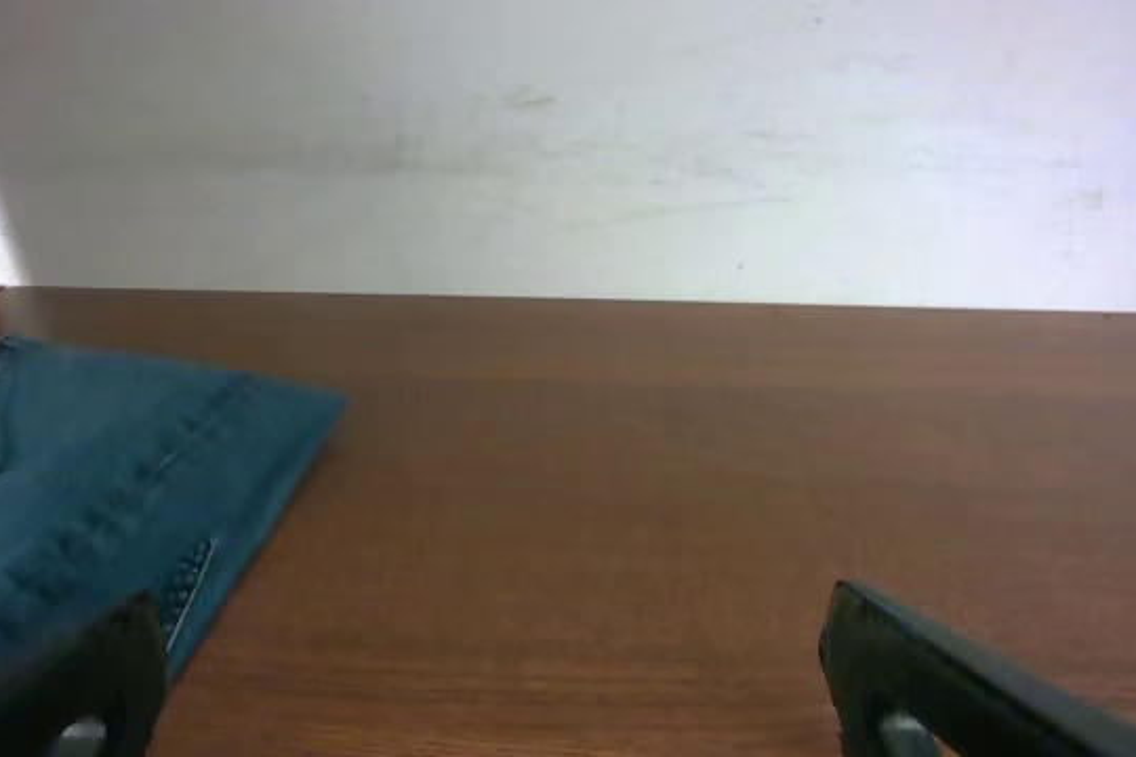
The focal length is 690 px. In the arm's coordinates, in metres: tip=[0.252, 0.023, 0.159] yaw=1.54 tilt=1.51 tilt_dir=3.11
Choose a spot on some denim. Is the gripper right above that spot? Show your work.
Denim: pixel (83, 484)
Spot straight below the gripper: below the picture
Error right in the picture ≈ -0.201 m
Error up in the picture ≈ 0.194 m
Picture right, in the arm's axes = (cos(yaw), sin(yaw)) = (cos(1.54), sin(1.54)) = (0.031, 1.000)
Picture up, in the arm's axes = (-sin(yaw), cos(yaw)) = (-1.000, 0.031)
Move = error right × picture right + error up × picture up = -0.201 × (0.031, 1.000) + 0.194 × (-1.000, 0.031) = (-0.200, -0.195) m
Goal = tip + move = (0.252, 0.023) + (-0.200, -0.195) = (0.052, -0.172) m
Distance to move = √((-0.200)² + (-0.195)²) = 0.279 m
Lined up (within 0.02 m)? 0.279 ≥ 0.02, so no
